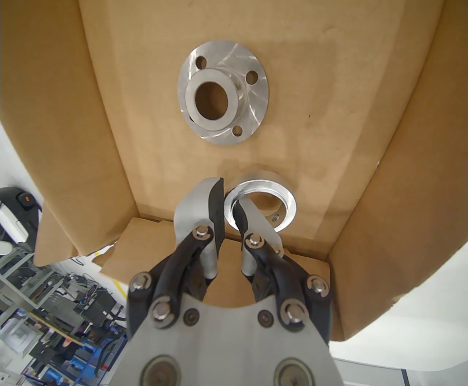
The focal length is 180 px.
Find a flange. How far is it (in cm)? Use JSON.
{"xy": [223, 84], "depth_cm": 8.4}
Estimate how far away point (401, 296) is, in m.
0.08
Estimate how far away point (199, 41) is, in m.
0.09
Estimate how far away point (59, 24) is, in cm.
9.4
